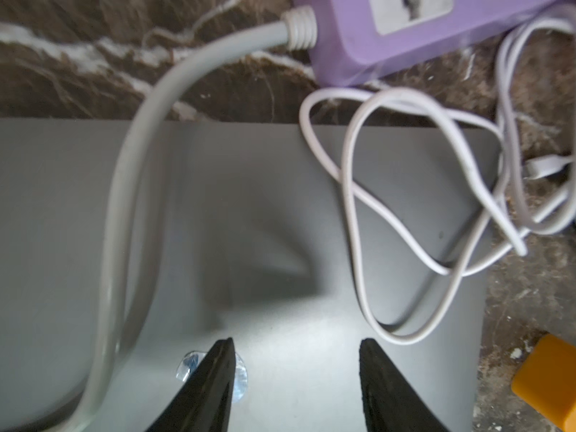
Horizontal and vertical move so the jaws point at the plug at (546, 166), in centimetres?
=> Right: 15.4 cm, then up: 4.7 cm
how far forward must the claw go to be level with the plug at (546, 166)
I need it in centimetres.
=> 8.2 cm
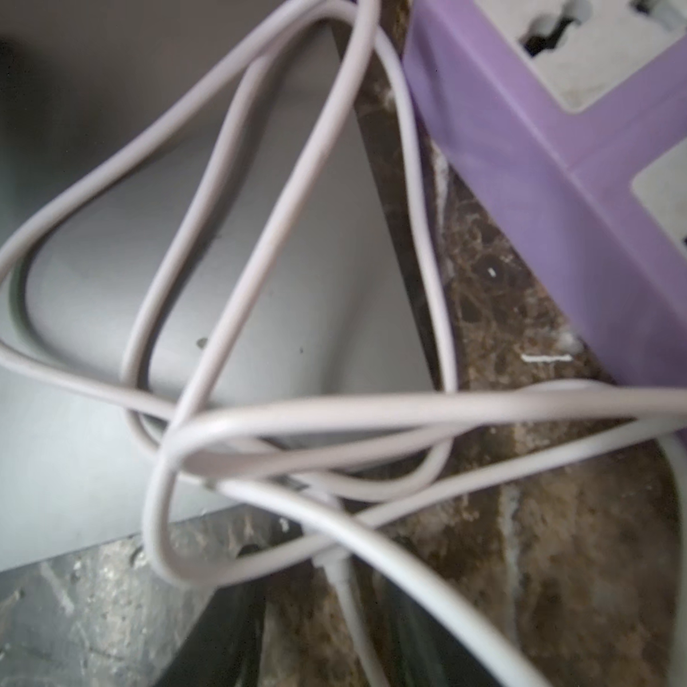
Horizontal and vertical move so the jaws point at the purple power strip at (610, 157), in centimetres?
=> Right: 5.5 cm, then up: 8.4 cm
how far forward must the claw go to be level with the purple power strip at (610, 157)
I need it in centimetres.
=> 2.0 cm
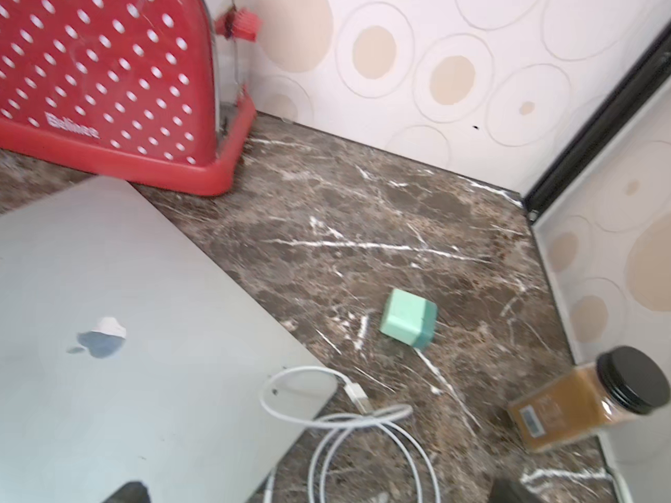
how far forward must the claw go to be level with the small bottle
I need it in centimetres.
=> 13.1 cm
